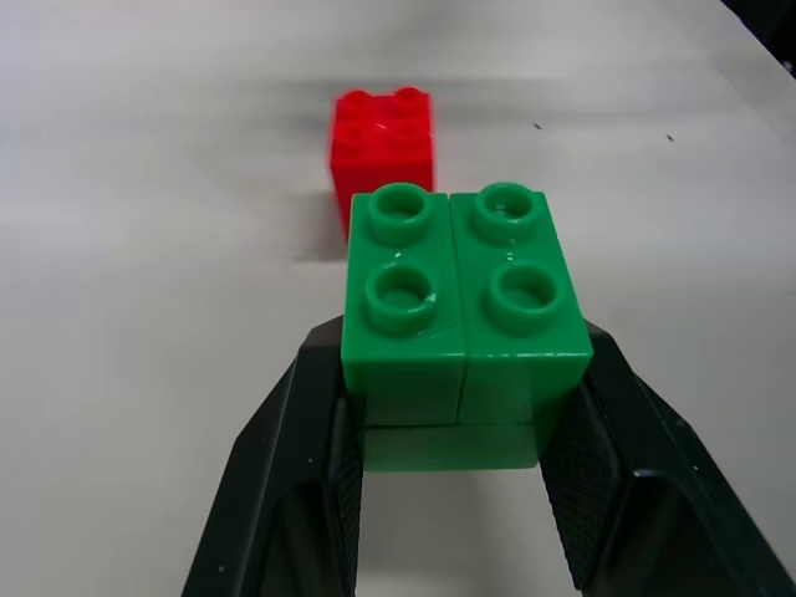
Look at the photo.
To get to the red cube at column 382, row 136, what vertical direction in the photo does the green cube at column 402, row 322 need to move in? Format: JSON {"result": "up"}
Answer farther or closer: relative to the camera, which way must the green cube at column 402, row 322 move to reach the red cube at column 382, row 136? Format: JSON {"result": "farther"}
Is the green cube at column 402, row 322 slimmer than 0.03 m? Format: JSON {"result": true}
